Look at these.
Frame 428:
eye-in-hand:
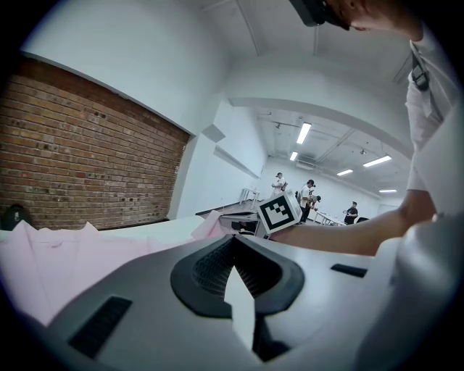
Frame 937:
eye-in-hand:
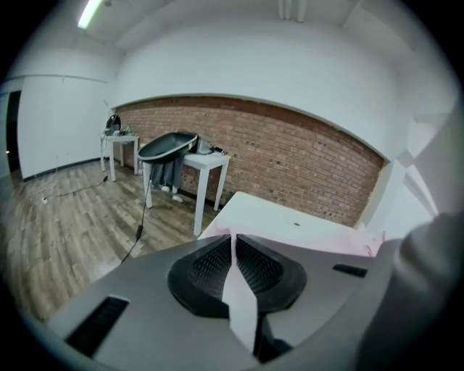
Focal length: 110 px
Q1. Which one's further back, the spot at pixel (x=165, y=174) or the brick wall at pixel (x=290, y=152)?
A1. That's the brick wall at pixel (x=290, y=152).

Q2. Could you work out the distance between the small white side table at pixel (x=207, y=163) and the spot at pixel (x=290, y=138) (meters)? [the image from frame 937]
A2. Best guess: 0.93 m.

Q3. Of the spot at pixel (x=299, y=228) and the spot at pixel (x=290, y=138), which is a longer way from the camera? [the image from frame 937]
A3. The spot at pixel (x=290, y=138) is further.

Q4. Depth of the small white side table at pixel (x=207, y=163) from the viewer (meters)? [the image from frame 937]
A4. 0.80 m, roughly.

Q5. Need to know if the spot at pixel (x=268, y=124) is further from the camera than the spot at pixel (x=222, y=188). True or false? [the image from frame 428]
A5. True.

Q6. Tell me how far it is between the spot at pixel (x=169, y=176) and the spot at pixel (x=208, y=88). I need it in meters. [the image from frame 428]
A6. Estimated: 1.39 m.

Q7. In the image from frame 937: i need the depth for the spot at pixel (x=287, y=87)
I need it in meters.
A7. I'd say 0.82 m.

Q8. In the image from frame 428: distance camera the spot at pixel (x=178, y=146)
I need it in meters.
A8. About 1.38 m from the camera.

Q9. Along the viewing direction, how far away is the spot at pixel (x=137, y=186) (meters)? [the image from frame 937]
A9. I'd say 1.45 m.

